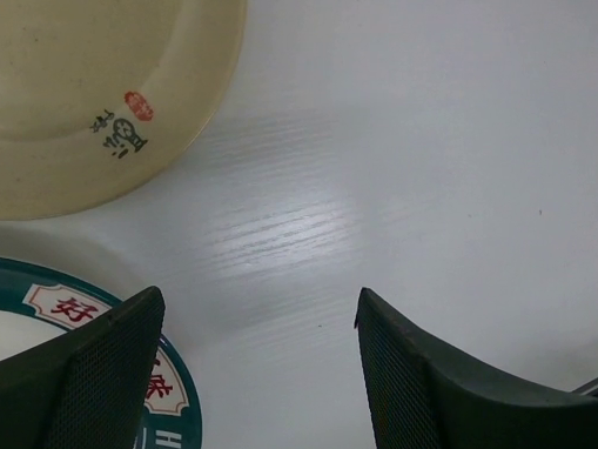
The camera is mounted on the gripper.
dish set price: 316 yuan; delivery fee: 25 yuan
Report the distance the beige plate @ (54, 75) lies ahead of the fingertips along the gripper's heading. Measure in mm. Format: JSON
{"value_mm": 60}
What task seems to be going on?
The gripper seems to be handling or moving dishes on a pale surface.
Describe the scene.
Two dark gripper fingers reach in from the bottom edge over a pale, slightly shiny surface. A beige dish with small printed characters is at the upper left, and a white dish with a dark green rim and red characters is at the lower left. Most of the remaining surface is empty.
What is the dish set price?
The dish set price is 316 yuan.
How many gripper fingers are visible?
Two gripper fingers are visible.
